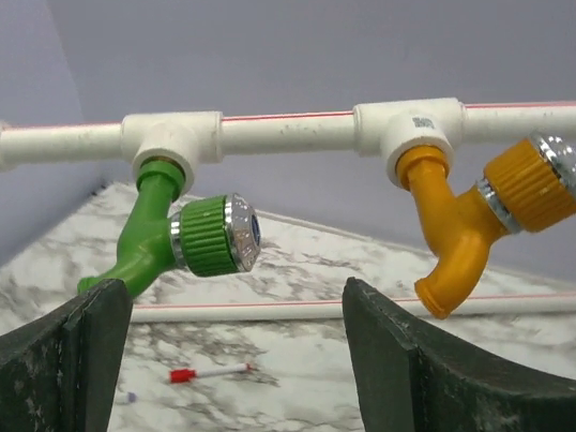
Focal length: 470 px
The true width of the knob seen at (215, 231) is 1.6 inches.
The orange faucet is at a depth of 7.2 inches.
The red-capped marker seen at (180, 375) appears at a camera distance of 23.4 inches.
